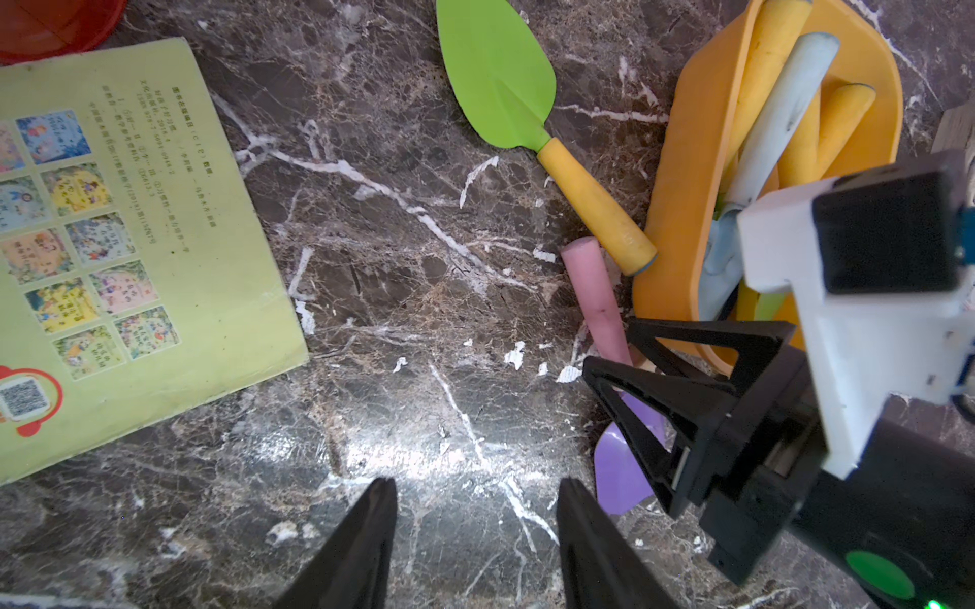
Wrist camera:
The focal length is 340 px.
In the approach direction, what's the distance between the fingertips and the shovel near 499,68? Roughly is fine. approx. 20 centimetres
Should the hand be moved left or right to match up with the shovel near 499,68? right
